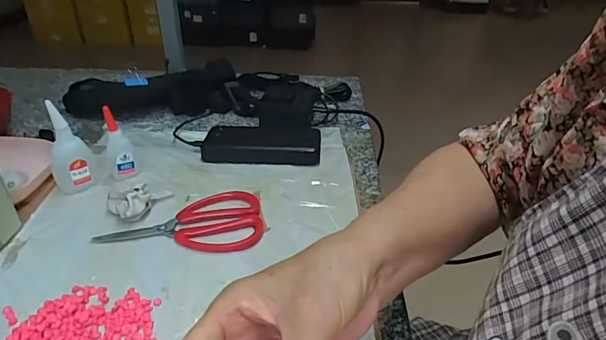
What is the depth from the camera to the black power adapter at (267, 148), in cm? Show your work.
Edges: (202, 144), (321, 147)
True span across the view: about 16.1 cm
Span in the image = sqrt((321 - 202)^2 + (147 - 144)^2) = 119 px
Focal length: about 420 px
Distance from the camera = focal length * true span / span in the image = 420 * 16.1 / 119 = 56.8 cm
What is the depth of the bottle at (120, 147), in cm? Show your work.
Edges: (106, 105), (124, 179)
True span across the view: about 9.1 cm
Span in the image = sqrt((124 - 106)^2 + (179 - 105)^2) = 76 px
Distance from the camera = focal length * true span / span in the image = 420 * 9.1 / 76 = 50.3 cm
